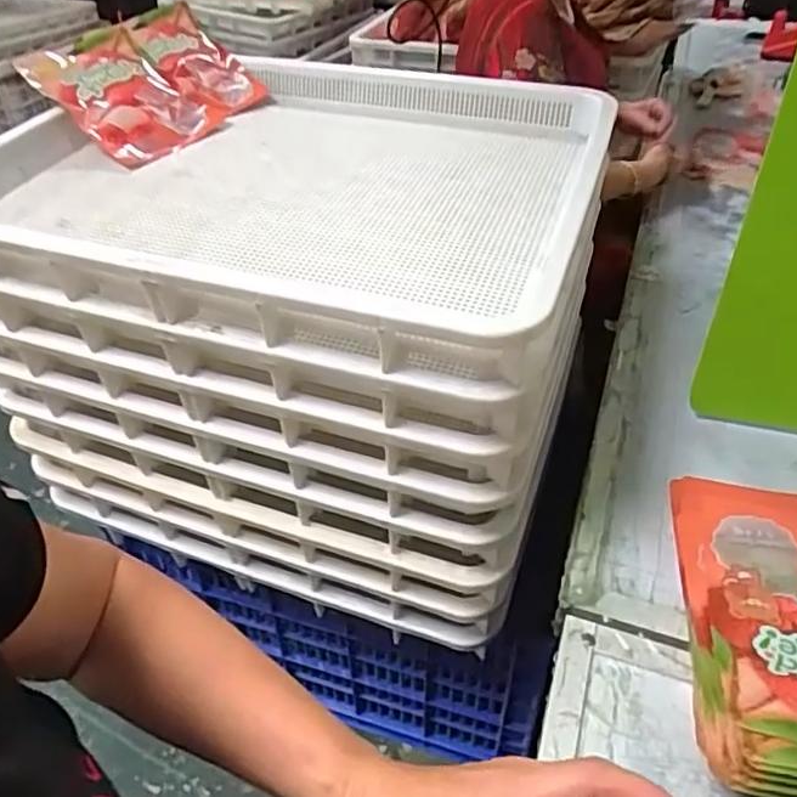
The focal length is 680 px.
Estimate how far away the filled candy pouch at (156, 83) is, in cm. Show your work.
Opposite edges: (15, 61), (267, 99)
Actual span ≈ 32.5 cm
Apparent span = √((267 - 15)² + (99 - 61)²) = 255 px
Depth = focal length · actual span / apparent span = 680 · 32.5 / 255 = 86.7 cm
